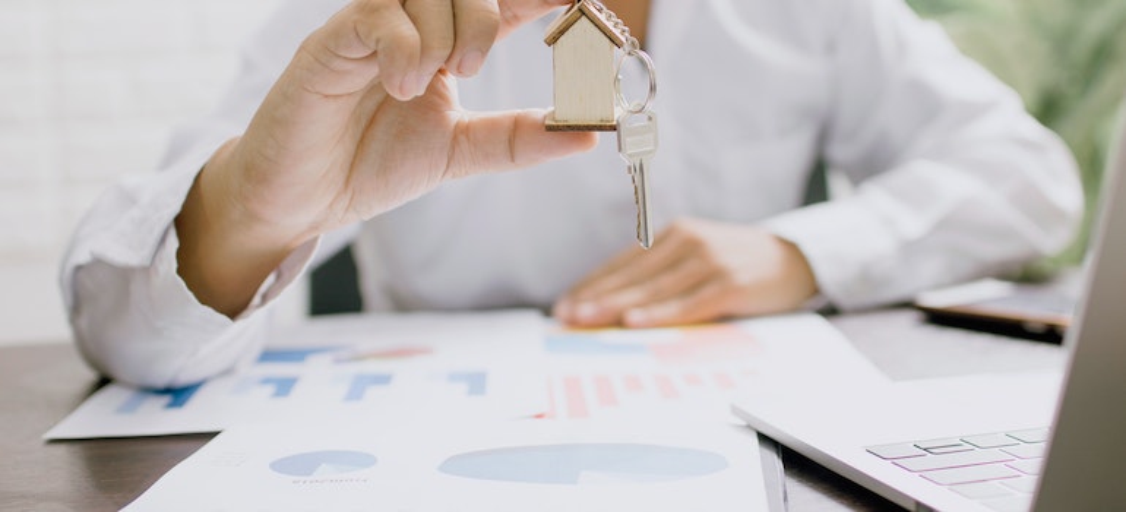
**depth from camera for the paper document near (347, 378)
[centimeters]**
About 81.4 centimetres from the camera.

**distance from the key near (639, 163) to the paper document near (347, 378) (centimeters)?**
Roughly 23.0 centimetres.

**Depth reading at the key near (639, 163) (centimeters)?**
67.7 centimetres or so.

**Depth ordering question: the surface at (313, 128) in front of the surface at (734, 40) relative to the camera?**
yes

**is the surface at (765, 82) nearer to camera compared to the surface at (363, 148)**
no

**Find the distance between the surface at (363, 148) and the surface at (734, 40). [centimeters]**
Around 43.9 centimetres.

